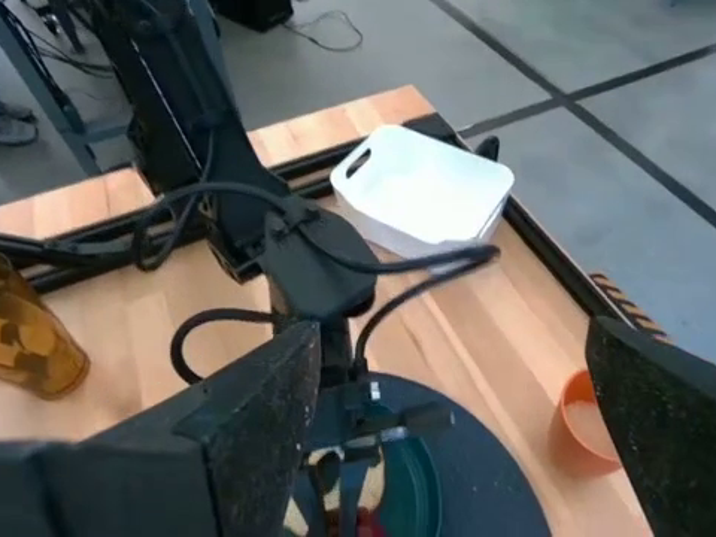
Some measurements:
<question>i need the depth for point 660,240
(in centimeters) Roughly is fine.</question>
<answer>159</answer>
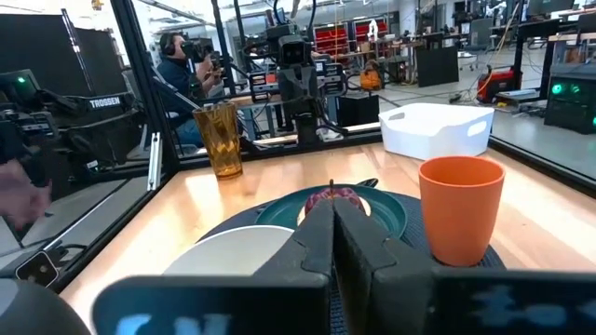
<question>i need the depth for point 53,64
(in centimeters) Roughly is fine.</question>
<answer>272</answer>
